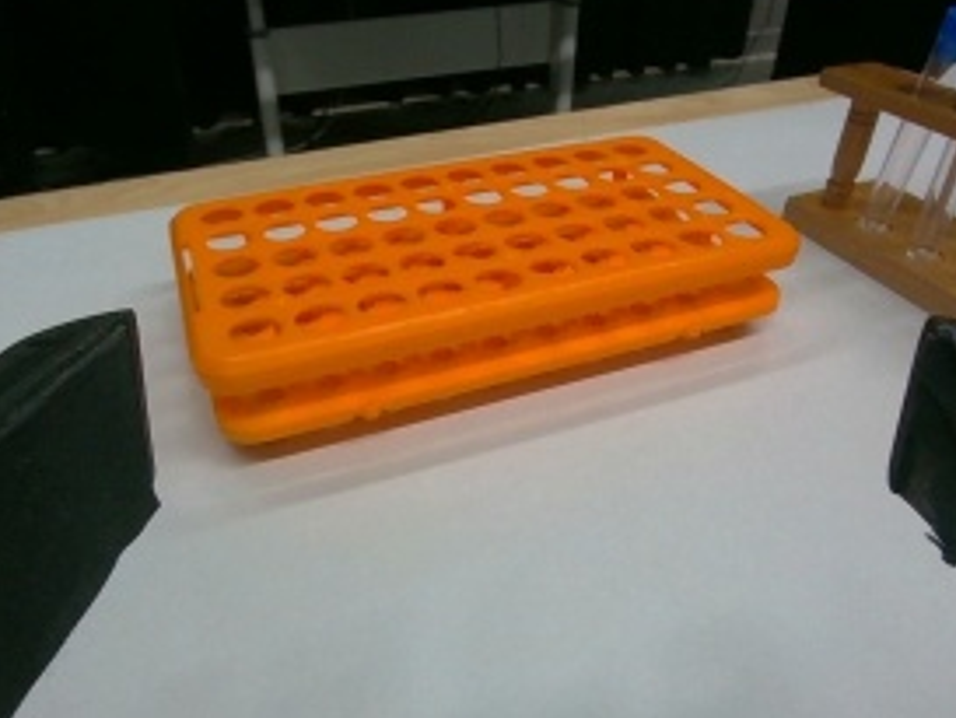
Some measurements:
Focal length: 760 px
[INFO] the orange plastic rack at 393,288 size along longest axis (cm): 24.3
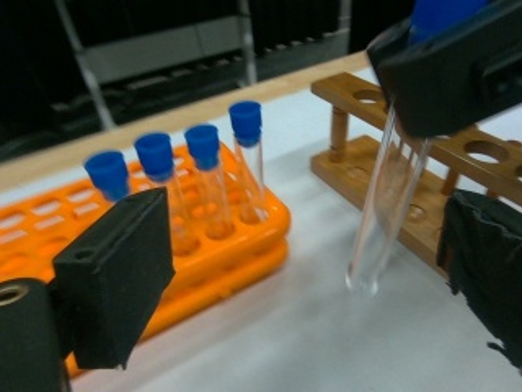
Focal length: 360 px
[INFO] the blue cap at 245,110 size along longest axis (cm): 2.2
